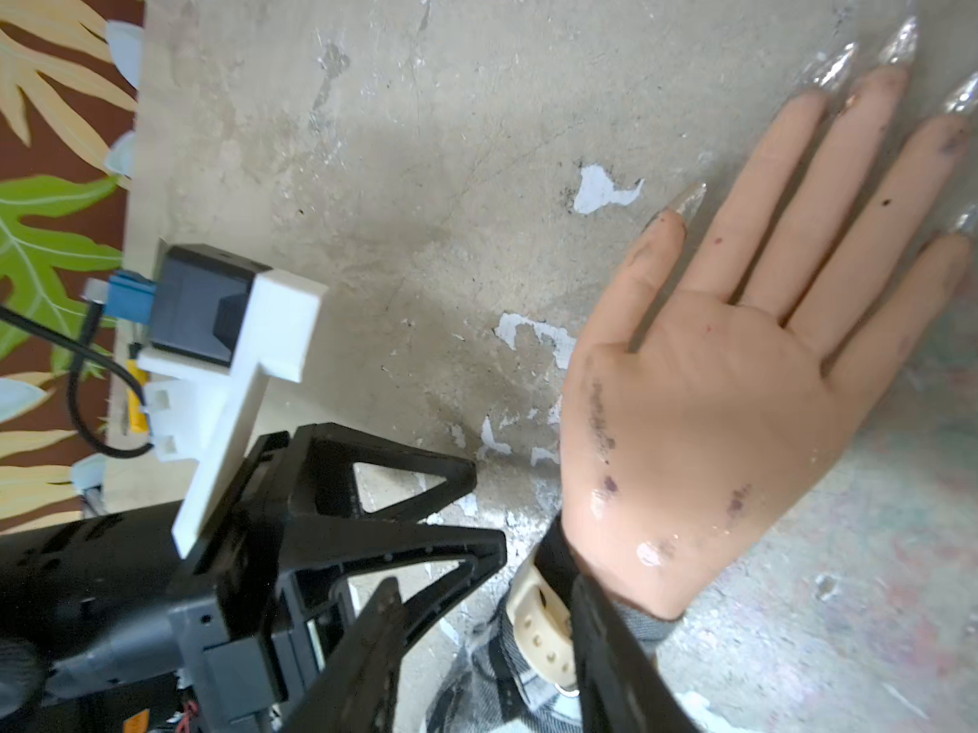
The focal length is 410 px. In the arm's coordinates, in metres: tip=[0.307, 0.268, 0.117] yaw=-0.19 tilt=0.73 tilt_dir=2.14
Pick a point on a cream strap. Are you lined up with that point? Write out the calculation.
Cream strap: at (536, 612)
Where the gripper would land if lowered vertically: (577, 523)
Gap right in the image ~ -0.011 m
Gap up in the image ~ -0.028 m
Image right, in the arm's axes = (cos(yaw), sin(yaw)) = (cos(-0.19), sin(-0.19)) = (0.982, -0.189)
Image up, in the arm's axes = (-sin(yaw), cos(yaw)) = (0.189, 0.982)
Move = gap right * image right + gap up * image up = -0.011 * (0.982, -0.189) + (-0.028) * (0.189, 0.982) = (-0.016, -0.025) m
New position = tip + move = (0.307, 0.268) + (-0.016, -0.025) = (0.291, 0.243) m
Length of the move = sqrt((-0.016)**2 + (-0.025)**2) = 0.030 m
Lined up (within 0.02 m)? 0.030 >= 0.02, so no
